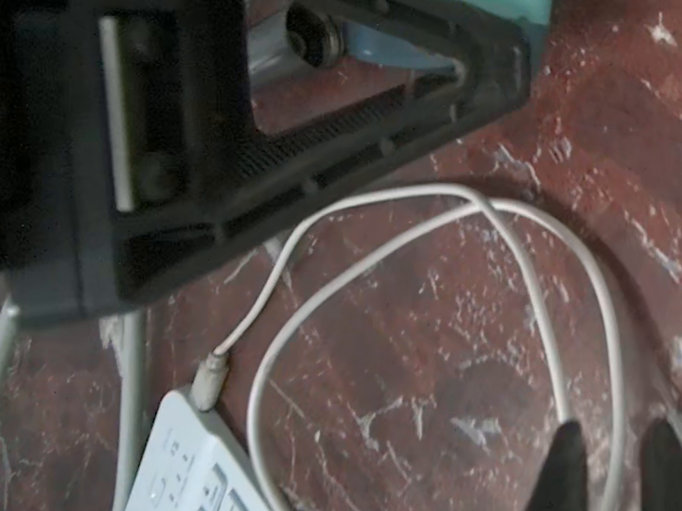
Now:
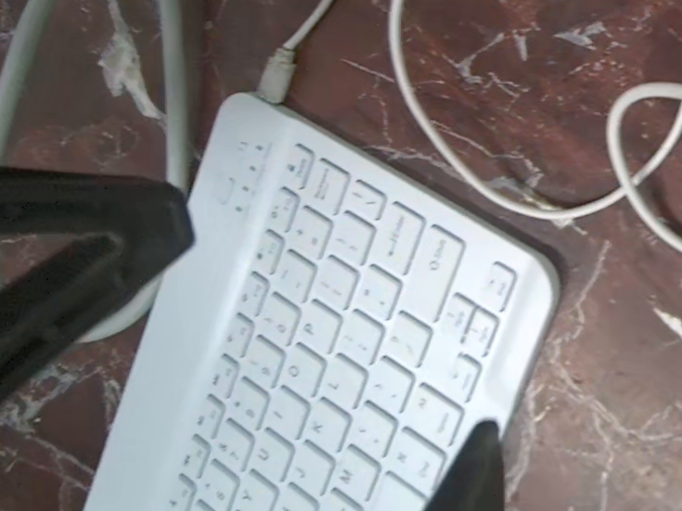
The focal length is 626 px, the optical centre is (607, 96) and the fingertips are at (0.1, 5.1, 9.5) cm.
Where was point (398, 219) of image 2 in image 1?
out of view
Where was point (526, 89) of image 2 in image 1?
[419, 476]
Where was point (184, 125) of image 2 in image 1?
[135, 406]
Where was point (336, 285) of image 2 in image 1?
out of view
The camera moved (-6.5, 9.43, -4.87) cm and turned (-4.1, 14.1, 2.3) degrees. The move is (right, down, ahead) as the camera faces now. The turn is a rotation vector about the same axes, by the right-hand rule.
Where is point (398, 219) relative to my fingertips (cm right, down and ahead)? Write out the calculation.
In image 1: out of view, so can't triangulate
Depth ~ 22.1 cm
Right of the camera ~ -7.4 cm
Down from the camera ~ 4.1 cm
Offset = (right, down, depth) - fingertips = (-7.4, 4.1, 22.1) - (0.1, 5.1, 9.5) = (-7.5, -1.0, 12.6) cm
Between the fingers? no
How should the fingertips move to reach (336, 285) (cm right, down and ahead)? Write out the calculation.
In image 1: out of view, so can't triangulate
Depth ~ 22.8 cm
Right of the camera ~ -9.9 cm
Down from the camera ~ 6.4 cm
Offset = (right, down, depth) - fingertips = (-9.9, 6.4, 22.8) - (0.1, 5.1, 9.5) = (-10.0, 1.3, 13.3) cm
Between the fingers? no
